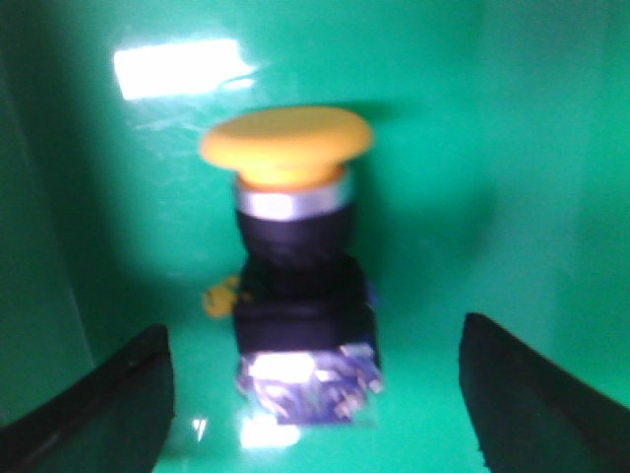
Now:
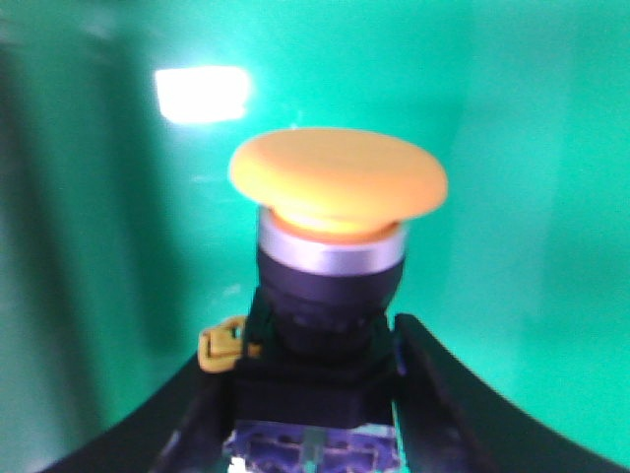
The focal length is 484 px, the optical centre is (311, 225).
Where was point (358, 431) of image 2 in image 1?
moved
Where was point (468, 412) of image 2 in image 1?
on the gripper
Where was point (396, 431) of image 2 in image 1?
on the gripper
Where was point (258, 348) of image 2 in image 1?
on the gripper
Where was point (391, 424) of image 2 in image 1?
on the gripper
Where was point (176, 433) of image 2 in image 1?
on the gripper
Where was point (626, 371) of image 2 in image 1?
out of view
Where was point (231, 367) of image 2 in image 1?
on the gripper
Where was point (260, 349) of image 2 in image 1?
on the gripper
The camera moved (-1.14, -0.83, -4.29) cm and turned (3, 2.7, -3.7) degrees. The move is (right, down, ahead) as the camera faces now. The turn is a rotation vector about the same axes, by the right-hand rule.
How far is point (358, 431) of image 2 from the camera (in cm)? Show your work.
In image 1: it moved, so can't triangulate
Depth ≈ 9.6 cm
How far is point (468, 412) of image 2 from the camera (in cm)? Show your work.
In image 1: it moves with the camera, so can't triangulate
Depth ≈ 7.4 cm
